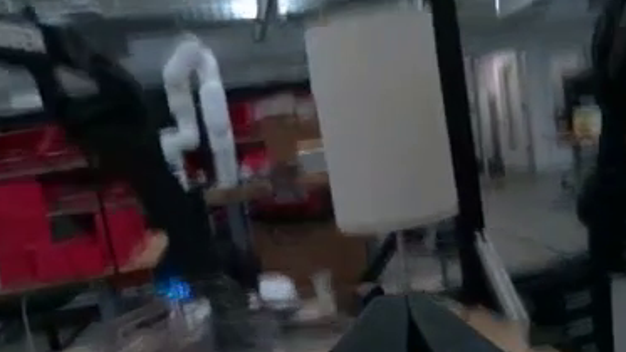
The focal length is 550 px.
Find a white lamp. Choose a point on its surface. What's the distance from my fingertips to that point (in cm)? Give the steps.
Where the fingertips would meet: pixel (411, 321), depth ≈ 11.0 cm
White lamp: pixel (370, 47), depth ≈ 59.7 cm
Forward = object depth - fingertip depth = 59.7 - 11.0 = 48.7 cm
Right of the fingertips ≈ 0.0 cm
Down from the fingertips ≈ -21.6 cm
Distance = sqrt(forward^2 + right^2 + down^2) = sqrt(48.7^2 + 0.0^2 + (-21.6)^2) = 53.3 cm
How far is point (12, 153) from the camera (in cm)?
393.5
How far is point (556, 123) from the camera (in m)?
5.081
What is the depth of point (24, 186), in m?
2.103
